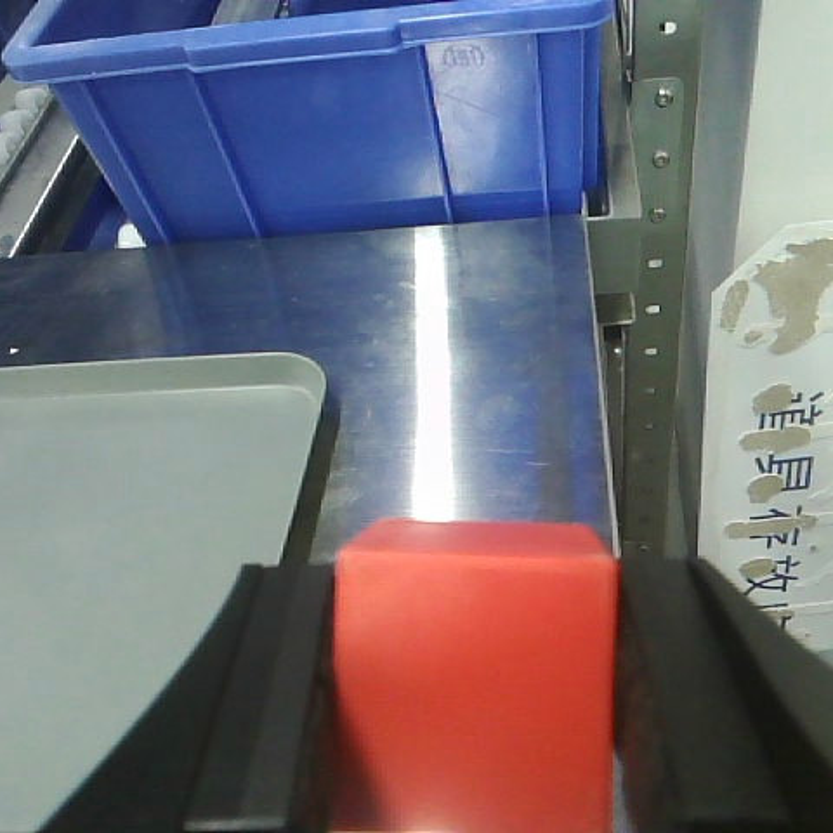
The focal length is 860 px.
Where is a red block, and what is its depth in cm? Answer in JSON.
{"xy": [474, 629], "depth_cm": 9.6}
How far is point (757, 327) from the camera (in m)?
0.859
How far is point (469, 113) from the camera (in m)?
0.530
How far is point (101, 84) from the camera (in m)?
0.514
